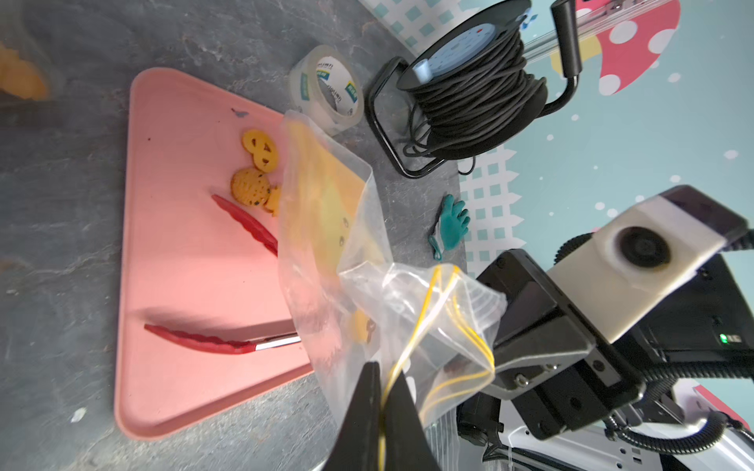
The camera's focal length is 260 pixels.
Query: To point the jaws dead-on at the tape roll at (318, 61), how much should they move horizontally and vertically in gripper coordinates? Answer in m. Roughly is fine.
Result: left: 0.08, then up: 0.12
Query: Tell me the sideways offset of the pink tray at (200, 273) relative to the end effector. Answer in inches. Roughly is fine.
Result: left: 7
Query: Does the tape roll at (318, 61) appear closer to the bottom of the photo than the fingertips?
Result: no
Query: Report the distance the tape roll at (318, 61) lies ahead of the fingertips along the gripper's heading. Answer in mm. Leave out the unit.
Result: 341
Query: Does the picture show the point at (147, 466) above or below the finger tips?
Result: below
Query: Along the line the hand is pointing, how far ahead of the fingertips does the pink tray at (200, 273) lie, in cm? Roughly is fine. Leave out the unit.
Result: 15
